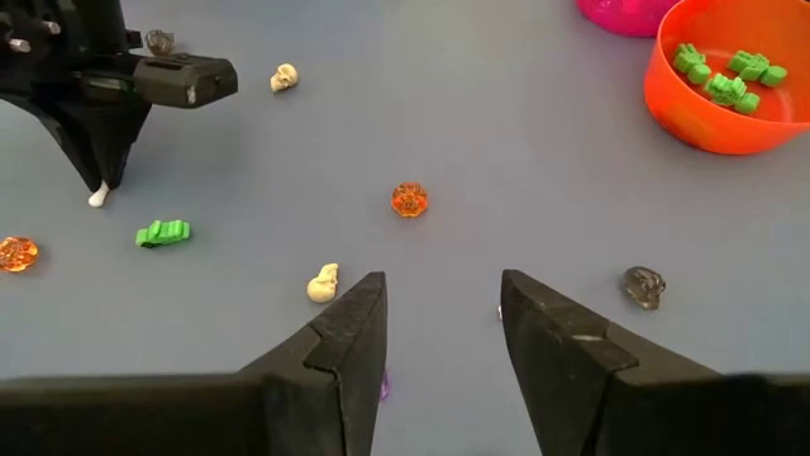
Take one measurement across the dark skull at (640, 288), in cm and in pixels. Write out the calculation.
Real size ≈ 2.1 cm
Edges: (636, 303), (648, 269)
Apparent size = √((648 − 636)² + (303 − 269)²) = 36 px
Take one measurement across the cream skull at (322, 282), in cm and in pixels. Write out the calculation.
Real size ≈ 2.1 cm
Edges: (322, 267), (322, 303)
Apparent size = 303 − 267 = 36 px
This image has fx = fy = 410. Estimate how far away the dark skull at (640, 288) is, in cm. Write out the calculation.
Depth = focal length × real size ÷ apparent size = 410 × 2.1 ÷ 36 = 23.9 cm
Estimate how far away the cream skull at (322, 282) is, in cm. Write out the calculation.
Depth = focal length × real size ÷ apparent size = 410 × 2.1 ÷ 36 = 23.9 cm
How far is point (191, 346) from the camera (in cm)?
23.9
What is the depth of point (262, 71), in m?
0.33
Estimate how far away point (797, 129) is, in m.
0.23
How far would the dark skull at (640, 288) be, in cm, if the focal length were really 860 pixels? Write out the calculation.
Depth = focal length × real size ÷ apparent size = 860 × 2.1 ÷ 36 = 50.2 cm
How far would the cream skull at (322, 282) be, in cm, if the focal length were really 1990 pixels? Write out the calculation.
Depth = focal length × real size ÷ apparent size = 1990 × 2.1 ÷ 36 = 116.1 cm
